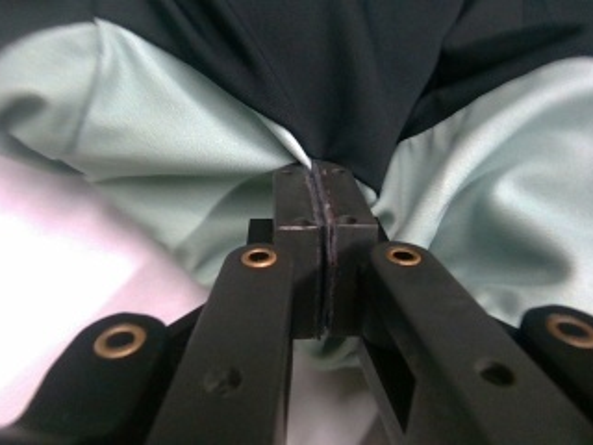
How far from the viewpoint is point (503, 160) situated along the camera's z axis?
143 mm

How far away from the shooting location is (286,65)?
4.80 inches

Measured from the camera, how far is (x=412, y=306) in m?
0.066

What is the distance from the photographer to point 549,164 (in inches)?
5.79

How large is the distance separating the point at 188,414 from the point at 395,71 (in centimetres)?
12.7

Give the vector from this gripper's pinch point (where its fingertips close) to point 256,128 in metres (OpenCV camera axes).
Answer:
(-0.014, -0.023, 0.012)

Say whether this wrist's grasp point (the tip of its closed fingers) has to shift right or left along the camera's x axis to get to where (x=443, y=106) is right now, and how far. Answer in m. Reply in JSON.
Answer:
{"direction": "right", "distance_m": 0.054}

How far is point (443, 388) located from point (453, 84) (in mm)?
132

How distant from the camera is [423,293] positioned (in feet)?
0.229

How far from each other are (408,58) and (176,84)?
8.1 centimetres

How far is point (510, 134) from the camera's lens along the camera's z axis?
0.141 m

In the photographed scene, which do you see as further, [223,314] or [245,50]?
[245,50]

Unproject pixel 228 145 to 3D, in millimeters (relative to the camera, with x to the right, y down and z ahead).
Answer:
(-19, -22, 113)

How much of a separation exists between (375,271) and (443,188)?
2.68 inches

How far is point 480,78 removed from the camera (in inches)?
6.03

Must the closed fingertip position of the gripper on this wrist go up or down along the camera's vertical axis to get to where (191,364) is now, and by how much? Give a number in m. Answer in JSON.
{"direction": "down", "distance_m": 0.024}

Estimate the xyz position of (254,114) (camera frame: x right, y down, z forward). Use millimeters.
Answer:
(-13, -32, 120)

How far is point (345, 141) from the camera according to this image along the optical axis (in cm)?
13.0

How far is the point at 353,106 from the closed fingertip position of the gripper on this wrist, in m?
0.041

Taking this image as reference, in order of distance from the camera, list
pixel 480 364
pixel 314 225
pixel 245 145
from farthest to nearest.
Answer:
pixel 245 145 → pixel 314 225 → pixel 480 364

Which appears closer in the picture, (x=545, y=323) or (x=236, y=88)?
(x=545, y=323)

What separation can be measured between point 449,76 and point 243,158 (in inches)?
3.57

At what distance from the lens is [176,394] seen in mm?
50

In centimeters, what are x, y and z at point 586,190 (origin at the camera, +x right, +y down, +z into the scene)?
(10.5, -1.2, 14.7)

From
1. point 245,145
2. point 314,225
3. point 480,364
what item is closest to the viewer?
point 480,364

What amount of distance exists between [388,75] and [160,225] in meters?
0.091
